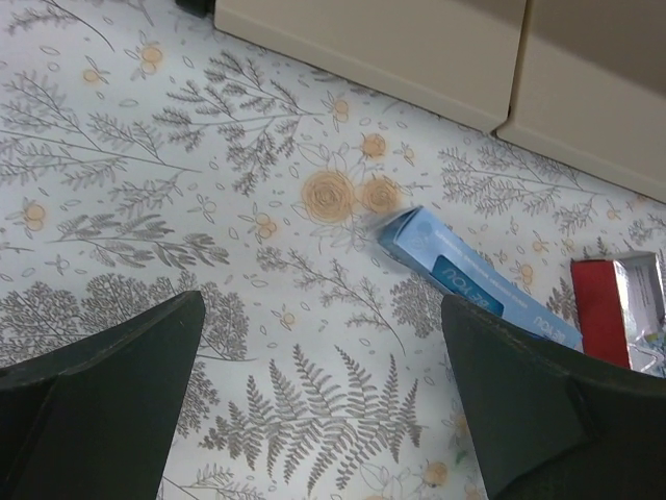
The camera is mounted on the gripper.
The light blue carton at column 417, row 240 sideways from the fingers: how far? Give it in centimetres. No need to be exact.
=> 6 right
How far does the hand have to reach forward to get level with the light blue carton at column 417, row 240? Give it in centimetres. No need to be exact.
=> 10
